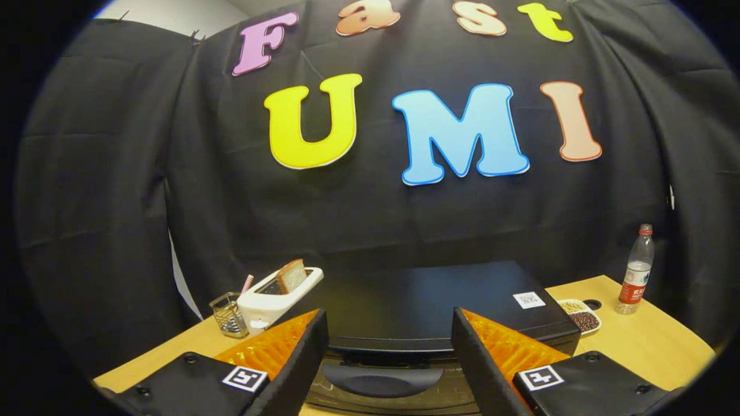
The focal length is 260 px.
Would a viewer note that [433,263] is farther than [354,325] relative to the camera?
Yes

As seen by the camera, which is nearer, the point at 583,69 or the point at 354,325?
the point at 354,325

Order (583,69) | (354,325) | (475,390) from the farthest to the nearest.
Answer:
1. (583,69)
2. (354,325)
3. (475,390)

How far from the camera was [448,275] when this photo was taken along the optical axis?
13.85 inches

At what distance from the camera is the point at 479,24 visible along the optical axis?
596mm

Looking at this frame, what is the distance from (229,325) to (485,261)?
0.659 m

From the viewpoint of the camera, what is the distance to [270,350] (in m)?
0.090

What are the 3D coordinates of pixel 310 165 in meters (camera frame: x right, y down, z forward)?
(-0.169, -0.135, 0.693)

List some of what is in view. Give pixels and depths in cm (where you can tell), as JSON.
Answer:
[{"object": "curved door handle", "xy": [380, 379], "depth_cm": 14.3}, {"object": "black toaster oven", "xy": [428, 306], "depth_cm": 26.3}, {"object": "plastic bottle", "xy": [635, 271]}, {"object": "white toaster", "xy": [277, 297], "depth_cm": 38.2}, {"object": "wooden table", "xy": [658, 350]}, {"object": "small metal grater", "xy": [228, 314], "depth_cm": 46.0}]

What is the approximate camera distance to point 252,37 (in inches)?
28.93

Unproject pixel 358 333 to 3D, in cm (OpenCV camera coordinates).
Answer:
(-1.4, 14.0, 22.1)

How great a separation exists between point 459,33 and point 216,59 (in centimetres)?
97.6

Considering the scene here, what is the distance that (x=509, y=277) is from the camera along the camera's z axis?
301mm

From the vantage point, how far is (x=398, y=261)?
666mm

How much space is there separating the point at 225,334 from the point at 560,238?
2.963 ft

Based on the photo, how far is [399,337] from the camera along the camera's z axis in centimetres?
20.7

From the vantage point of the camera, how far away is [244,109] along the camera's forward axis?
0.730 m

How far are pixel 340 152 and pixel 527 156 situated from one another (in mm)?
516
